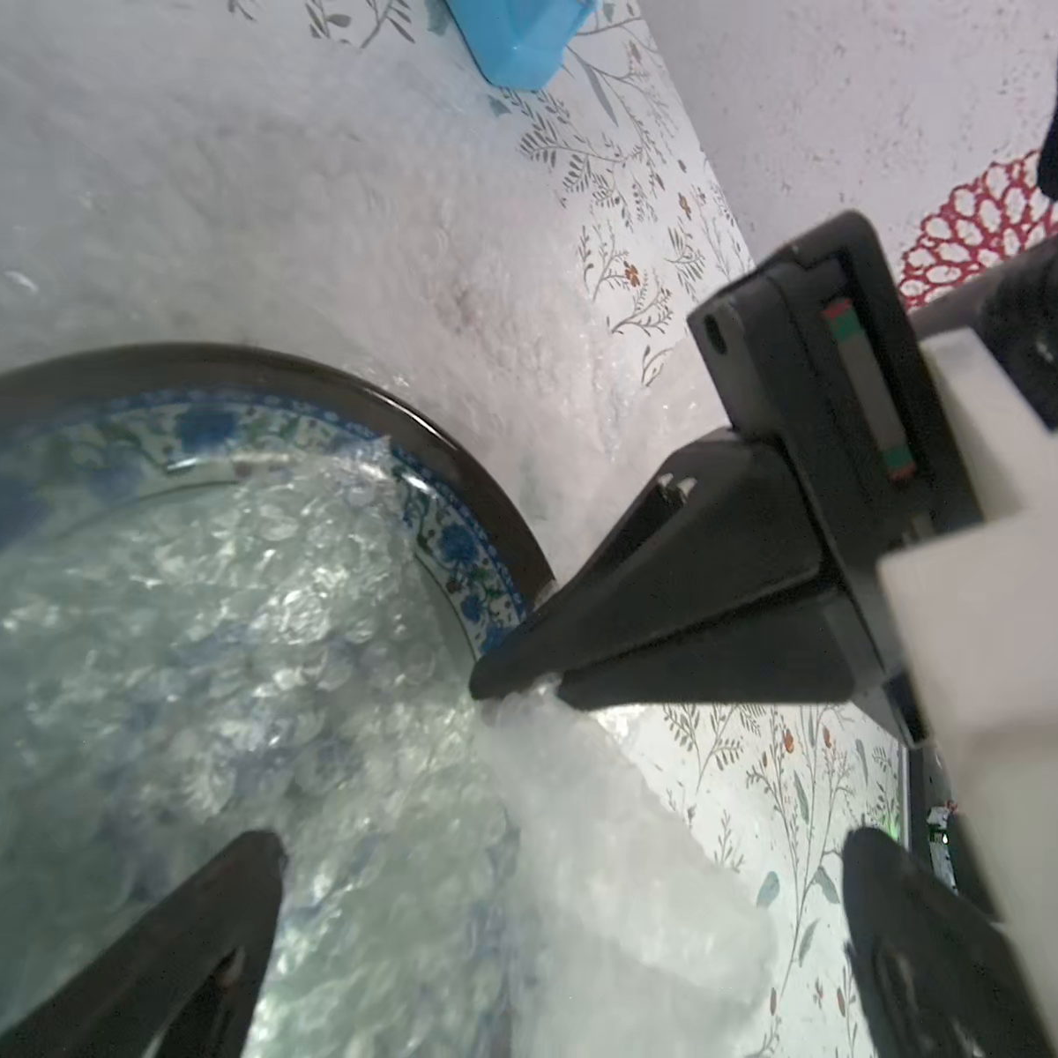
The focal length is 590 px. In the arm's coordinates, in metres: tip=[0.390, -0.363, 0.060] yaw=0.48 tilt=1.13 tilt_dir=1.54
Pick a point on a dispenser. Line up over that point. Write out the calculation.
Dispenser: at (514, 37)
Where the gripper would land: (432, 851)
Error right in the image ≈ 0.003 m
Error up in the image ≈ 0.287 m
Image right, in the arm's axes = (cos(yaw), sin(yaw)) = (cos(0.48), sin(0.48)) = (0.887, 0.462)
Image up, in the arm's axes = (-sin(yaw), cos(yaw)) = (-0.462, 0.887)
Move = error right · image right + error up · image up = 0.003 · (0.887, 0.462) + 0.287 · (-0.462, 0.887) = (-0.130, 0.256) m
Target = tip + move = (0.390, -0.363) + (-0.130, 0.256) = (0.260, -0.107) m
Distance to move = √((-0.130)² + 0.256²) = 0.287 m
Lined up already (within 0.02 m)? 0.287 ≥ 0.02, so no
